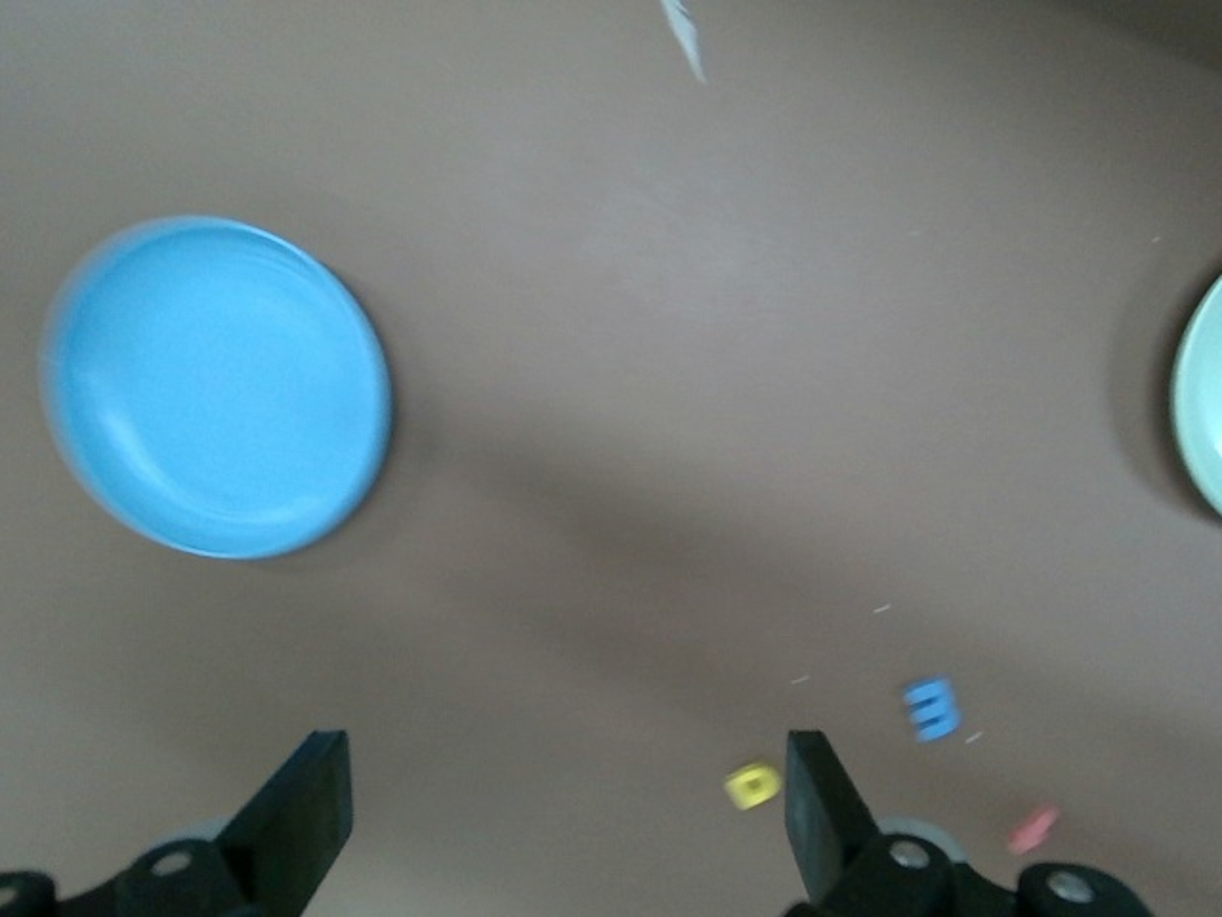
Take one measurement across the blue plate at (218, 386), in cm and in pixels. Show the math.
Actual size ≈ 19.6 cm
Opposite edges: (173, 547), (260, 230)
Size in pixels = √((260 - 173)² + (547 - 230)²) = 329 px
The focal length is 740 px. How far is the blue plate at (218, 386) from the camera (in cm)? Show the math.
Depth = focal length × actual size / size in pixels = 740 × 19.6 / 329 = 44.1 cm
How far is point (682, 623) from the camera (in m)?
0.469
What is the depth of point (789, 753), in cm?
14.3
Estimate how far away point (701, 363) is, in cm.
44.1
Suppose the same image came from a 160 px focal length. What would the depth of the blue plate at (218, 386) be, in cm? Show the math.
Depth = focal length × actual size / size in pixels = 160 × 19.6 / 329 = 9.5 cm
